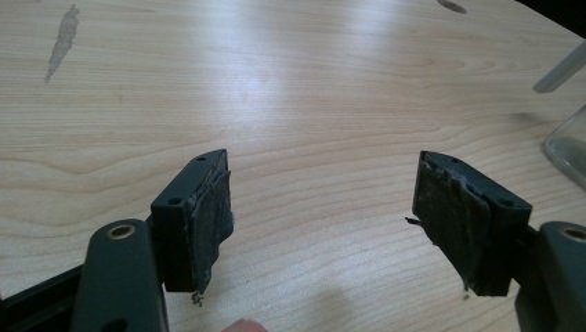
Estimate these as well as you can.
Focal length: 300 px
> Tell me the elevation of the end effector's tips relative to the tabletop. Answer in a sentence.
The tips are 3.6 centimeters up.
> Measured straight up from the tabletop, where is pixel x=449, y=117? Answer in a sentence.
It's 0.0 centimeters up.
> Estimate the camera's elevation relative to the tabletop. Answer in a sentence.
It's 11.6 centimeters up.
